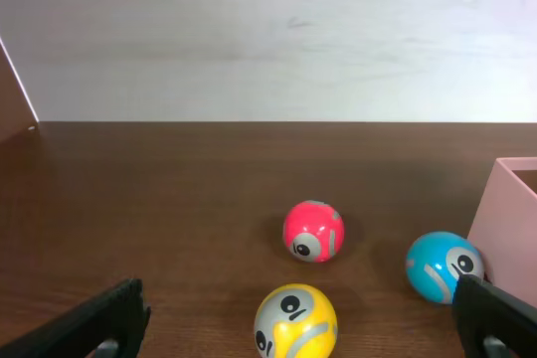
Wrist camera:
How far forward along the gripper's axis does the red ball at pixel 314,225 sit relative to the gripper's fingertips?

About 173 mm.

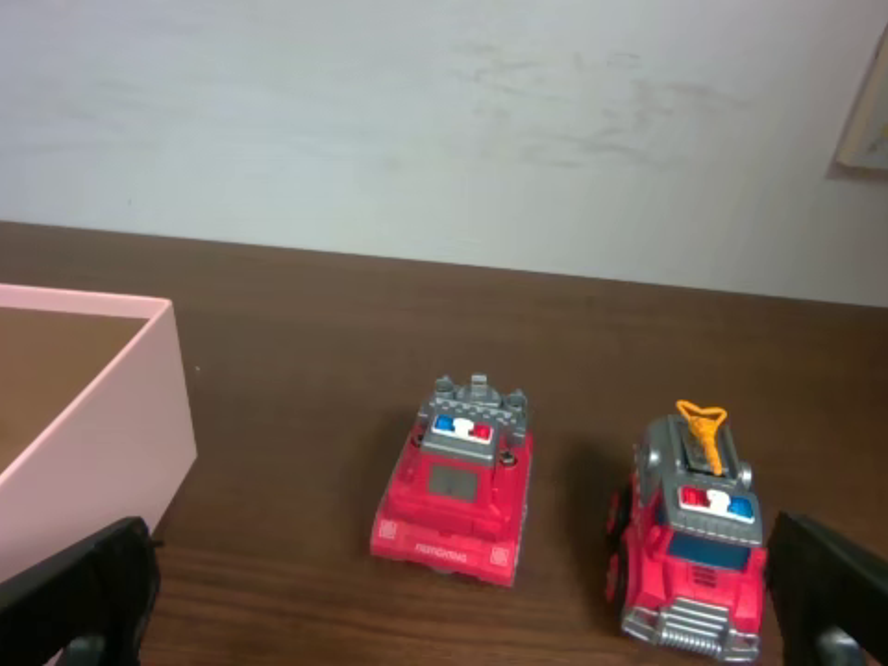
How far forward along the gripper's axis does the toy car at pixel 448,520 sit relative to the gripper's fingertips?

About 138 mm.

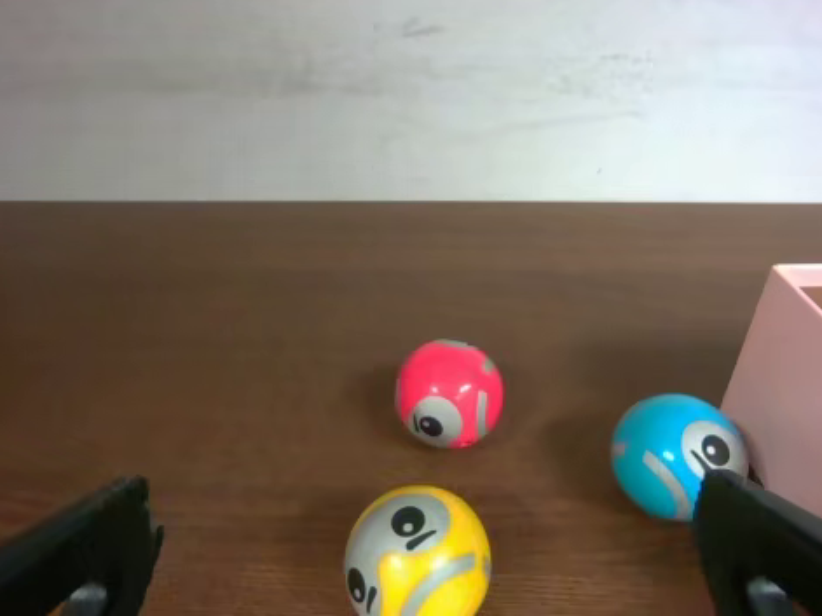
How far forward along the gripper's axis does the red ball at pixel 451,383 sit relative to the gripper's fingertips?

About 172 mm.

